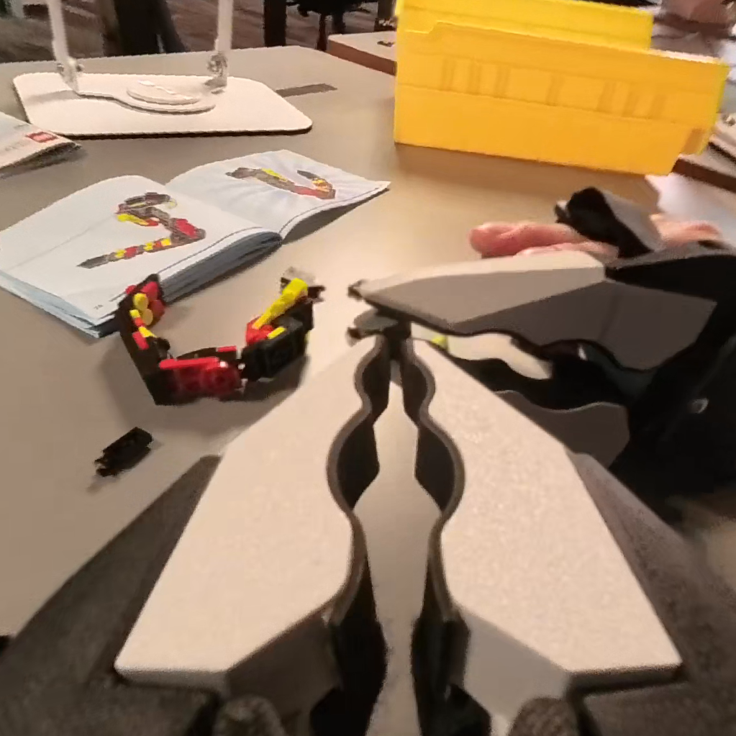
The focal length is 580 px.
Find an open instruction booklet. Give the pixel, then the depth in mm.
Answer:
(175,229), 335 mm

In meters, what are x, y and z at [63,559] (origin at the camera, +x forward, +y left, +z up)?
(0.184, 0.094, -0.061)

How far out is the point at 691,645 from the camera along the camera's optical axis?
0.206 ft

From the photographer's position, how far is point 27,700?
0.061m

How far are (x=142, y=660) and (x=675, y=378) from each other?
6.94 inches

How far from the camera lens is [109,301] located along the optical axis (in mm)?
284

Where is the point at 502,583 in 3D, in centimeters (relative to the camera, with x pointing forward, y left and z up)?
(7.2, -1.8, -2.8)

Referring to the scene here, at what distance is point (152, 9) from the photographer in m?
2.784

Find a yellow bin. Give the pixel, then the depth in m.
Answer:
(550, 88), 0.504 m

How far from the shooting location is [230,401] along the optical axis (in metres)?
0.250

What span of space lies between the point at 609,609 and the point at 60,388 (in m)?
0.235

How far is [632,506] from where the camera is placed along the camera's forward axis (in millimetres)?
83

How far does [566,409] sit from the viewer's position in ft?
0.570

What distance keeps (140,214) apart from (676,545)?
13.20 inches

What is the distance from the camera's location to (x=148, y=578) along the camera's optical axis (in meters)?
0.075

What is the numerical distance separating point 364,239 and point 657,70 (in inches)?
12.20

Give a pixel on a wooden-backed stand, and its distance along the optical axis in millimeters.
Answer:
(160, 102), 525 millimeters
